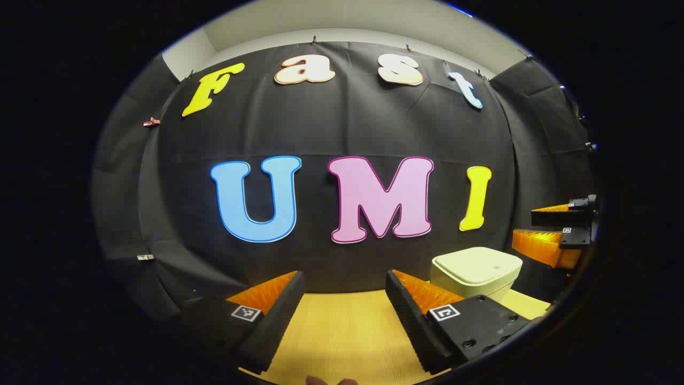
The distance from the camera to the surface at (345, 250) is 44 centimeters.
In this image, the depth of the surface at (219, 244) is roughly 42 centimeters.
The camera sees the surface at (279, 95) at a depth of 40 centimeters.
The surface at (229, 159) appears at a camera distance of 40 centimeters.
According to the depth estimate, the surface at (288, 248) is 43 centimeters from the camera.
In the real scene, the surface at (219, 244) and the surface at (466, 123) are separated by 98 centimeters, point to point.
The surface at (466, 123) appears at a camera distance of 45 centimeters.
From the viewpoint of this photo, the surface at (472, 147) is 45 centimeters away.
